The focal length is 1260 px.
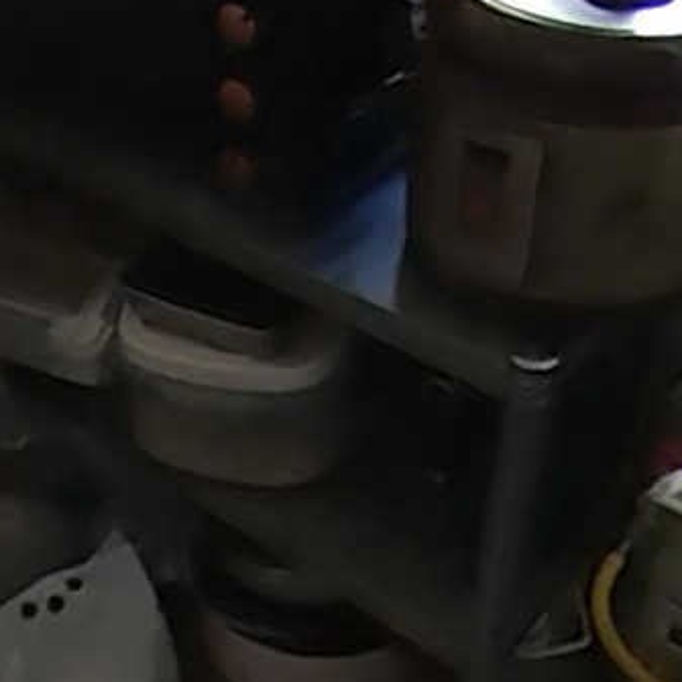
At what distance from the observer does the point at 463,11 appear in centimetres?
97.8

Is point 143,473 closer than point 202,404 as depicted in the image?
No

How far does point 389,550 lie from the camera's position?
130.9 centimetres

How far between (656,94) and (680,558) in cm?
55.6

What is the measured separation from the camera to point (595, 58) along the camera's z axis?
36.42 inches

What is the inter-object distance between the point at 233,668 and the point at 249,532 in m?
0.226

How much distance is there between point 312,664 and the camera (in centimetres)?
146.0

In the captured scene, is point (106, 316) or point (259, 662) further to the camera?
point (259, 662)

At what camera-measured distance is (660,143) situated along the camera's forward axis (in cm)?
89.7

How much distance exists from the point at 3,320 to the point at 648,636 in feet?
2.515

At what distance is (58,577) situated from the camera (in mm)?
1426

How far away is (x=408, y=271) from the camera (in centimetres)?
109.0

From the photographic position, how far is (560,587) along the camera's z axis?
4.501 feet

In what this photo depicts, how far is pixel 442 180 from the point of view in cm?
103.3

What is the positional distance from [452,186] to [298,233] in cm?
17.8

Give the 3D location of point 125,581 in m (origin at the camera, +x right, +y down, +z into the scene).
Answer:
(-0.241, 0.266, 1.432)

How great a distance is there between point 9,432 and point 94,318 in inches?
6.19

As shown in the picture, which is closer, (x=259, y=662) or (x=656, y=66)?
(x=656, y=66)

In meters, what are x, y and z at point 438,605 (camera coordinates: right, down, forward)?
(0.094, 0.256, 1.275)

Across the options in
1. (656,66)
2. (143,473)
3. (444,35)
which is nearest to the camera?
(656,66)

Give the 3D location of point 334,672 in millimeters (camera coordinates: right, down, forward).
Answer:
(-8, 368, 1464)

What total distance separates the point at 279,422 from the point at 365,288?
0.283 metres

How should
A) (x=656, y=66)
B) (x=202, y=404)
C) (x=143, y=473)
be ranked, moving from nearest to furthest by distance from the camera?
(x=656, y=66)
(x=202, y=404)
(x=143, y=473)
